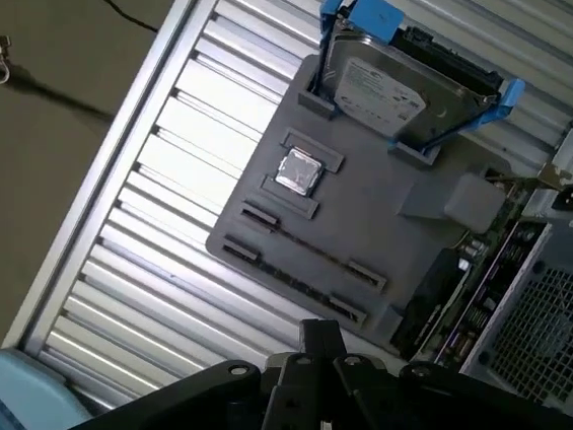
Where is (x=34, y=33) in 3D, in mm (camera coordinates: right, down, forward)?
(-708, -510, 1134)

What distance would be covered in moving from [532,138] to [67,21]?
4.036 ft

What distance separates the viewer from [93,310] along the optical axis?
38.6 centimetres

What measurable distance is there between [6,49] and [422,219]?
127.7 cm

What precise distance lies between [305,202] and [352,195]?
0.145 feet

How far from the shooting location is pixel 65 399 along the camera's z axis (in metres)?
0.358

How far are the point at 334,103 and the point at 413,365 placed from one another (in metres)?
0.270

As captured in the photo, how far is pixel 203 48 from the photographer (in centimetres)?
37.3

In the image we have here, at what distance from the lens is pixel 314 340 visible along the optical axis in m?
0.143

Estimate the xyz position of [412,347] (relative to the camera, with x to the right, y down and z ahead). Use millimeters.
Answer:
(96, 101, 303)

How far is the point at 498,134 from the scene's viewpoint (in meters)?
0.370

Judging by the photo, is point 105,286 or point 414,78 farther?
point 105,286

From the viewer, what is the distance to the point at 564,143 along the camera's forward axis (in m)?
0.361

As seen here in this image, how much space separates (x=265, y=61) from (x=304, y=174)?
113mm

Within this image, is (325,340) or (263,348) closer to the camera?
(325,340)

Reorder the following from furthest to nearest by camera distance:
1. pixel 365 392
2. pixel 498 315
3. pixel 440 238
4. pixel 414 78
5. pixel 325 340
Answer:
pixel 440 238
pixel 498 315
pixel 414 78
pixel 325 340
pixel 365 392

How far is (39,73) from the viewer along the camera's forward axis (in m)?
1.137

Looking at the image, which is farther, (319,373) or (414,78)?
(414,78)

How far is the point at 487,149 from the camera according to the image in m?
0.364

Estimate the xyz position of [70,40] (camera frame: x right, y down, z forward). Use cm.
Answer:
(-60.7, -49.1, 113.1)

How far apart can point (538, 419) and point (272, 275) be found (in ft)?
0.970

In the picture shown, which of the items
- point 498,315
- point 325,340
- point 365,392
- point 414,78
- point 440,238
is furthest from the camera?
point 440,238

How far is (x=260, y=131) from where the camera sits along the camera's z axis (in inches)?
14.72
